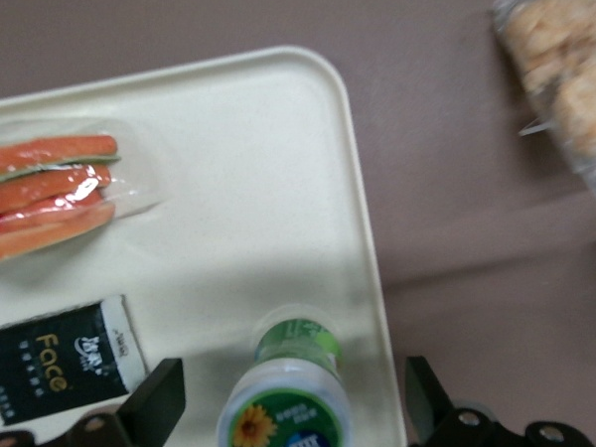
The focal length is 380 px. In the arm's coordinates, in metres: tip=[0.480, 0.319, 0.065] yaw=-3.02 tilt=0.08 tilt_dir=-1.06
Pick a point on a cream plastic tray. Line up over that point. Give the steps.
Cream plastic tray: pixel (248, 170)
Where the gripper would land: (298, 361)
Offset right in the image ≈ -0.035 m
Offset up in the image ≈ 0.085 m
Image right, in the arm's axes = (cos(yaw), sin(yaw)) = (cos(-3.02), sin(-3.02)) = (-0.993, -0.121)
Image up, in the arm's axes = (-sin(yaw), cos(yaw)) = (0.121, -0.993)
Move = offset right × image right + offset up × image up = -0.035 × (-0.993, -0.121) + 0.085 × (0.121, -0.993) = (0.045, -0.080) m
New position = tip + move = (0.480, 0.319) + (0.045, -0.080) = (0.525, 0.239) m
Distance to move = √(0.045² + (-0.080)²) = 0.092 m
Lined up before moving (within 0.02 m)? 0.092 ≥ 0.02, so no
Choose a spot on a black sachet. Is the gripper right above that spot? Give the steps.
Black sachet: pixel (65, 361)
Where the gripper would land: (298, 361)
Offset right in the image ≈ -0.131 m
Offset up in the image ≈ -0.017 m
Image right, in the arm's axes = (cos(yaw), sin(yaw)) = (cos(-3.02), sin(-3.02)) = (-0.993, -0.121)
Image up, in the arm's axes = (-sin(yaw), cos(yaw)) = (0.121, -0.993)
Move = offset right × image right + offset up × image up = -0.131 × (-0.993, -0.121) + (-0.017) × (0.121, -0.993) = (0.128, 0.033) m
New position = tip + move = (0.480, 0.319) + (0.128, 0.033) = (0.608, 0.352) m
Distance to move = √(0.128² + 0.033²) = 0.132 m
Lined up (within 0.02 m)? 0.132 ≥ 0.02, so no
